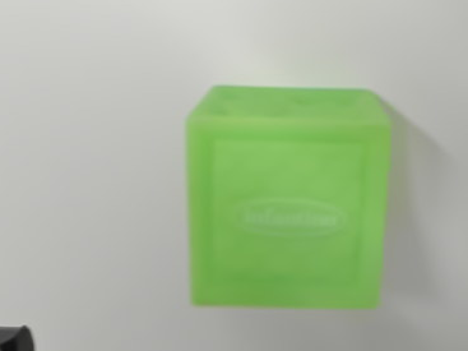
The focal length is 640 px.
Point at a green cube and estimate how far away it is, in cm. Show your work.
Position in the image: (287, 164)
Endpoints: (189, 197), (385, 197)
Span in the image = 385 - 189 = 196 px
Real span ≈ 5.2 cm
Depth = focal length × real span / span in the image = 640 × 5.2 / 196 = 17.0 cm
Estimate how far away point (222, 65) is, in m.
0.213
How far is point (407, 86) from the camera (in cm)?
21.5
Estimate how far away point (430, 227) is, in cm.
22.8
